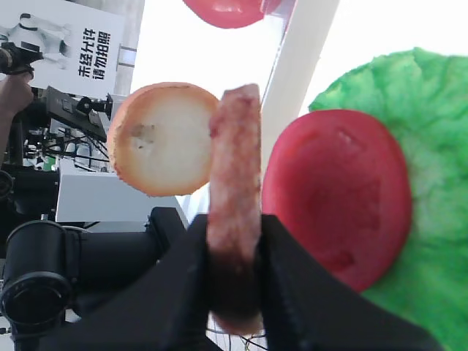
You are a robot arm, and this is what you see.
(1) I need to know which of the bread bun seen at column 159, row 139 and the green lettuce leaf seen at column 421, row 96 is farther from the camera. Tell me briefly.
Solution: The bread bun.
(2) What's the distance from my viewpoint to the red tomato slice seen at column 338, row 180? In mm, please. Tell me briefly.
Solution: 155 mm.
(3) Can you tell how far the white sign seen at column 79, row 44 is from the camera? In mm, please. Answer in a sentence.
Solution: The camera is 2734 mm from the white sign seen at column 79, row 44.
